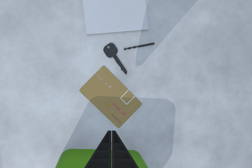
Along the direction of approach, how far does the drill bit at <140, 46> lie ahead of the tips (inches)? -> Close to 4.1 in.
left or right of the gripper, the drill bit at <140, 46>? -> From what I can see, right.
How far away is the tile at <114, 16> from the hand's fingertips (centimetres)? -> approx 17.5 cm
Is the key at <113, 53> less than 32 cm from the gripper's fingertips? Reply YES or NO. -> YES
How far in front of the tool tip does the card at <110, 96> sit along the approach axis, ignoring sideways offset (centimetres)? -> About 9.0 cm along the axis.
